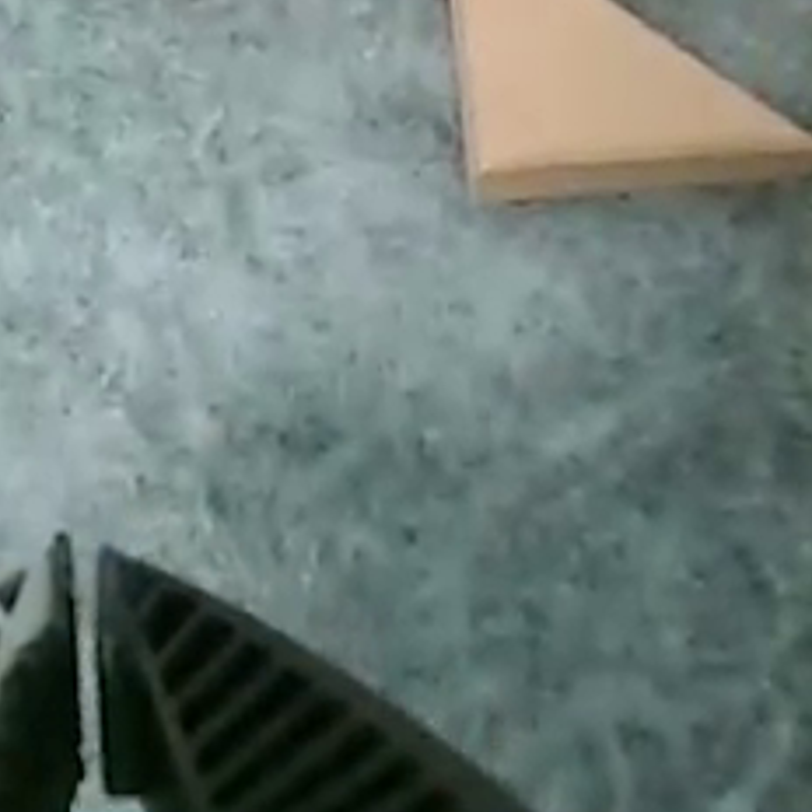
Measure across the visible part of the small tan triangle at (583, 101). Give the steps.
True size ≈ 2.3 cm
Endpoints: (518, 198), (639, 21)
Size in pixels = √((639 - 518)² + (198 - 21)²) = 214 px
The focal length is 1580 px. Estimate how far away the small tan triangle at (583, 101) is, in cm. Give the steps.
Distance = focal length × true size / size in pixels = 1580 × 2.3 / 214 = 17.0 cm
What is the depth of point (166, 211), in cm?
17.5
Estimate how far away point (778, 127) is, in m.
0.164
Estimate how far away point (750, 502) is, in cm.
16.1
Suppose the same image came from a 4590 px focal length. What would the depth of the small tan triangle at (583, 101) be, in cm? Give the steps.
Distance = focal length × true size / size in pixels = 4590 × 2.3 / 214 = 49.3 cm
